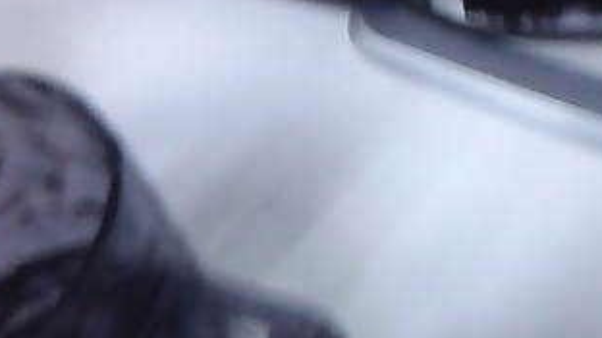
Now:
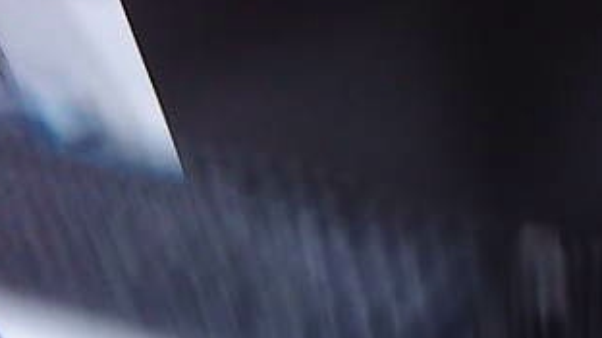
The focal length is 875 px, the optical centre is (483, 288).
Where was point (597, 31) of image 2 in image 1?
out of view
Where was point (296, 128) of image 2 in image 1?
out of view
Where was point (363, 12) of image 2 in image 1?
out of view
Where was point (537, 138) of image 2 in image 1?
out of view
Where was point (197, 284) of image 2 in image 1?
out of view
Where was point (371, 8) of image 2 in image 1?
out of view
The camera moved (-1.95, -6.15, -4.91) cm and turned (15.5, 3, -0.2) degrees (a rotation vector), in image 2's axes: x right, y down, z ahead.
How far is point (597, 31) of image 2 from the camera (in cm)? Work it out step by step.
Match in image 1: out of view, so can't triangulate
Depth by eye ≈ 24.0 cm
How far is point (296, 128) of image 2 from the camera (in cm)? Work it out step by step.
Match in image 1: out of view, so can't triangulate
Depth by eye ≈ 33.9 cm
